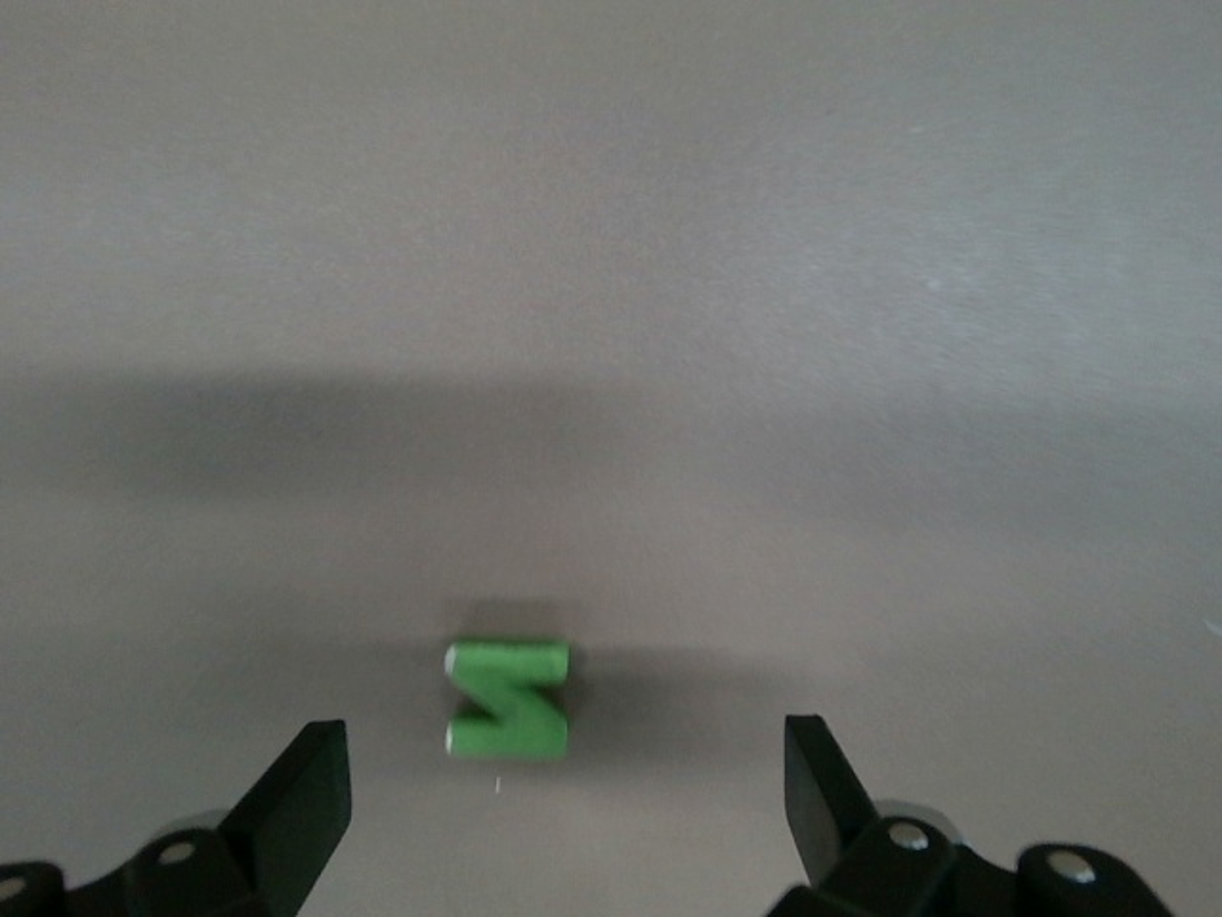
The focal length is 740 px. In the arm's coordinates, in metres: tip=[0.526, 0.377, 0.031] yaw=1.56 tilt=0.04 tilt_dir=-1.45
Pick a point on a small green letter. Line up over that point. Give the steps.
Small green letter: pixel (506, 700)
Going straight down, the gripper lands at: (577, 674)
Gap right in the picture ≈ -0.018 m
Gap up in the picture ≈ -0.003 m
Picture right, in the arm's axes = (cos(yaw), sin(yaw)) = (cos(1.56), sin(1.56)) = (0.011, 1.000)
Picture up, in the arm's axes = (-sin(yaw), cos(yaw)) = (-1.000, 0.011)
Move = gap right × picture right + gap up × picture up = -0.018 × (0.011, 1.000) + (-0.003) × (-1.000, 0.011) = (0.003, -0.018) m
Target = tip + move = (0.526, 0.377) + (0.003, -0.018) = (0.529, 0.359) m
Distance to move = √(0.003² + (-0.018)²) = 0.018 m
Lined up before the move (within 0.02 m)? 0.018 < 0.02, so yes
